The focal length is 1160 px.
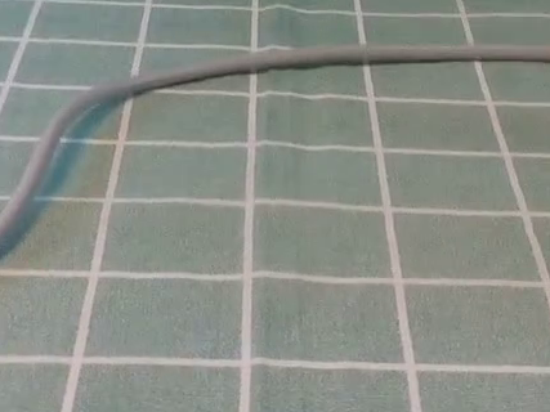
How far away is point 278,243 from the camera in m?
0.378

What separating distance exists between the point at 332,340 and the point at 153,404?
0.187 ft

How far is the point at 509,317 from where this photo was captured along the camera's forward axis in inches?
13.79

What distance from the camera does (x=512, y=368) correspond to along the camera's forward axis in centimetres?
33.1

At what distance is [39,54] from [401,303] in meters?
0.205

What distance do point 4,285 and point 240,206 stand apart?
3.28 inches

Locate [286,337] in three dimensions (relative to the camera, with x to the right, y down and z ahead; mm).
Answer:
(3, 39, 341)

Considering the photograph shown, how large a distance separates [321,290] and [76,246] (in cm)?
8.0

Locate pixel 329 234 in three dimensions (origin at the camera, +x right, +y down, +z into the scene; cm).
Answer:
(1.8, 1.0, 38.4)

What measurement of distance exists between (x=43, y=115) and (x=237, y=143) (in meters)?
0.074

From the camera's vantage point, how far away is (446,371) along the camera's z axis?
33.0 cm

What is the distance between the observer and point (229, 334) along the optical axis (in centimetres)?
34.1

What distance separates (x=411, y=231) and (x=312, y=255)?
0.036m

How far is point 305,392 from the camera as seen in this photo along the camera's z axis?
0.322 meters

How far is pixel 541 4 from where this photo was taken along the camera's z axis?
1.767ft

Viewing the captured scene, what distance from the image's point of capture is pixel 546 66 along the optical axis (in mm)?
489

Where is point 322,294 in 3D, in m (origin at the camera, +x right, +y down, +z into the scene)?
(0.015, 0.027, 0.357)

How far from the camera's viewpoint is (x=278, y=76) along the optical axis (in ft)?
1.545
